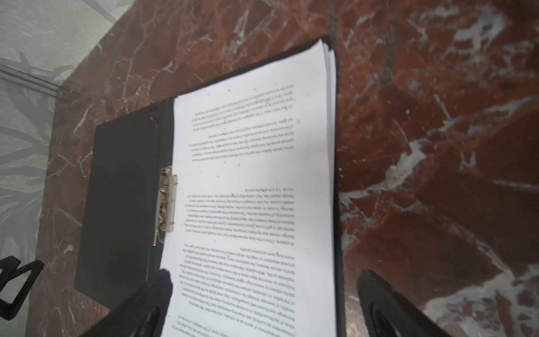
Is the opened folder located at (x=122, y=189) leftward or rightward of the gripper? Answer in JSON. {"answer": "left"}
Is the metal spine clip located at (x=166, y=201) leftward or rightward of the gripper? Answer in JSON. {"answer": "left"}
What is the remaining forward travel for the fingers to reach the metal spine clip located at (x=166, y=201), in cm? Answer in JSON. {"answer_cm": 15}
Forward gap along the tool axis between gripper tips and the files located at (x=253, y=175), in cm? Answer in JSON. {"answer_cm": 11}
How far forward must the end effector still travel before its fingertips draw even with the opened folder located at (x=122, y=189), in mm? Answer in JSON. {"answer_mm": 218}
